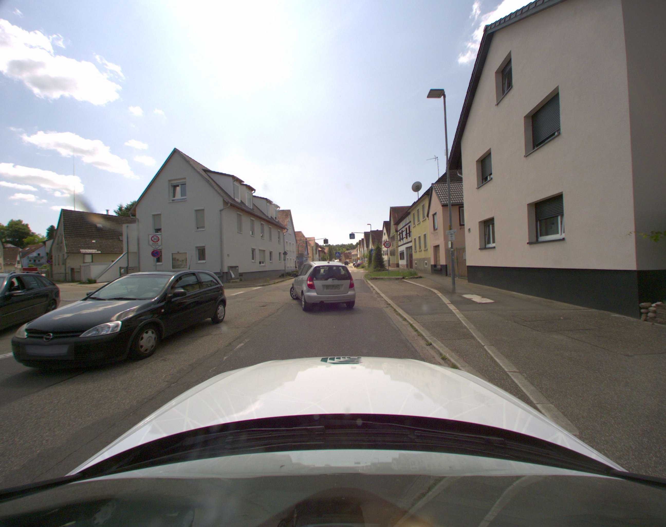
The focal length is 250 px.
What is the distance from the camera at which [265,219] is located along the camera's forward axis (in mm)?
27298

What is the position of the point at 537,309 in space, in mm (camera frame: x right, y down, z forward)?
(5053, 1172, 6289)

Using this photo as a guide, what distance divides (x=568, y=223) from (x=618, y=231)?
1334 mm

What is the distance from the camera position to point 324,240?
45.1 metres

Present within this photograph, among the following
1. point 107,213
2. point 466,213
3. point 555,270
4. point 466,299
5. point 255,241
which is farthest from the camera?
point 107,213

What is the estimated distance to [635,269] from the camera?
16.3ft

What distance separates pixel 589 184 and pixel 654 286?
8.10 ft

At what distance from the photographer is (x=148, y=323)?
4.15m

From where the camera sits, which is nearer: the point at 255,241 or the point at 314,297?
the point at 314,297

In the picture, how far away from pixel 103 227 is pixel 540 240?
1933 inches

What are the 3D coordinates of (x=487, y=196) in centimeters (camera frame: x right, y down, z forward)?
(641, -274, 1065)

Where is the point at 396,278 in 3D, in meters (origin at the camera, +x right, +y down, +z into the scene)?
(4.52, 1.27, 19.20)

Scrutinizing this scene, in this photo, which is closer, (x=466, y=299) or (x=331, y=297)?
(x=331, y=297)

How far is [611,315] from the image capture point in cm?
523

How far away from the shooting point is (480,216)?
1139 cm

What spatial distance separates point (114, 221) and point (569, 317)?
166 feet

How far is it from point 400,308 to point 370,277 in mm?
13494

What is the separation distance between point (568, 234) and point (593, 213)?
856 millimetres

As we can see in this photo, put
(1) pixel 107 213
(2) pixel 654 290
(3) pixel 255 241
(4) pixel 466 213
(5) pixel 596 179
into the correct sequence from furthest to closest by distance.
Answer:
1. (1) pixel 107 213
2. (3) pixel 255 241
3. (4) pixel 466 213
4. (5) pixel 596 179
5. (2) pixel 654 290

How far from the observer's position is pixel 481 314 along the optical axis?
20.5ft

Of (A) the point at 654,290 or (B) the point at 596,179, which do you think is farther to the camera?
(B) the point at 596,179

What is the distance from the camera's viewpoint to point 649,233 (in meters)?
4.95

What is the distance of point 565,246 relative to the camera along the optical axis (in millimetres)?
6641
